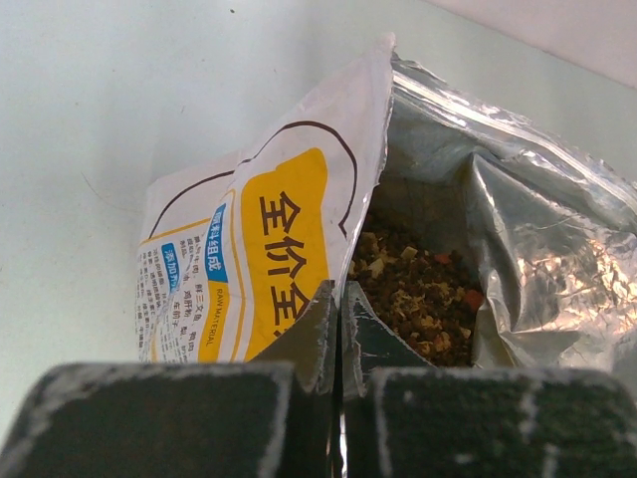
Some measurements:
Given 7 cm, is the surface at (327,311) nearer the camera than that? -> No
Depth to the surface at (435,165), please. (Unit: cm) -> ~25.8 cm
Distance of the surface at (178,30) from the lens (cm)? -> ~44.6 cm
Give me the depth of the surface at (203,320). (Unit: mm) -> ~206 mm
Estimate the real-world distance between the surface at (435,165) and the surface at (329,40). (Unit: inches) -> ~13.1 in
